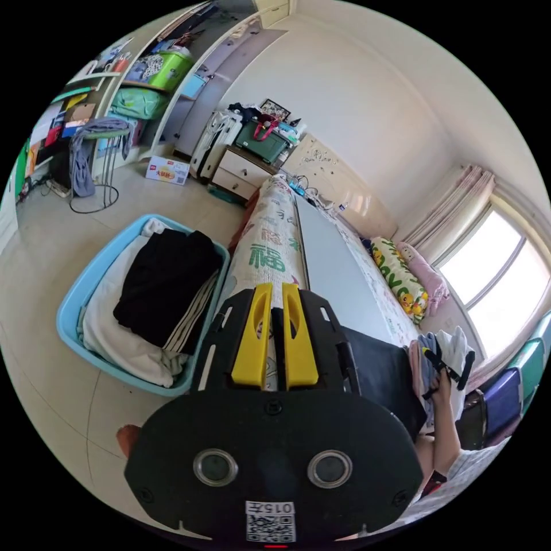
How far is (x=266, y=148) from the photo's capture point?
1.309 m

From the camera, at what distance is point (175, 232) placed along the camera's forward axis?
19.71 inches

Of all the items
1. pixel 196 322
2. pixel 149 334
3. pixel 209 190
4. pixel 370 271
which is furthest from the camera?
pixel 209 190

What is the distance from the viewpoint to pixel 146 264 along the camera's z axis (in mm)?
378

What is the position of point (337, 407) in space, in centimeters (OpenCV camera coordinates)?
(2.1, 4.4, 4.3)

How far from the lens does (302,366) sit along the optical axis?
6.4 cm

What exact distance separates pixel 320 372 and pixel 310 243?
0.581 meters

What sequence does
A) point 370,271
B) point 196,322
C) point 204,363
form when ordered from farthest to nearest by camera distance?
point 370,271
point 196,322
point 204,363

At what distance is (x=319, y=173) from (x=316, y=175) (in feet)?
0.159

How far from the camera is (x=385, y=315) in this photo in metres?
0.674

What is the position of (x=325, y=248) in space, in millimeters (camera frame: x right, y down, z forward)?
(214, -138, 678)

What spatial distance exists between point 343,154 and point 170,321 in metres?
2.303

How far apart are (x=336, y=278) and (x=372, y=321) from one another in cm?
20.6

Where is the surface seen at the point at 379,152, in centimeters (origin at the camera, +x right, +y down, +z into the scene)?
(134.3, -166.1, 143.7)

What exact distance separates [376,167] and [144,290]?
101.37 inches

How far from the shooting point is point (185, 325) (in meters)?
0.380

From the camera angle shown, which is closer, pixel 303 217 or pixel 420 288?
pixel 303 217

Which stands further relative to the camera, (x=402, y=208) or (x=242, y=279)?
(x=402, y=208)

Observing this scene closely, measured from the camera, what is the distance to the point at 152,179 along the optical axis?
100.9 cm

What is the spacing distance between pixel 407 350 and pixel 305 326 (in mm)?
737

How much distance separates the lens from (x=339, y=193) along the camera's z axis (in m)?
1.824

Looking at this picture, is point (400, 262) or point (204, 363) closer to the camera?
point (204, 363)

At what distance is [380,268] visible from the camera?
57.73 inches
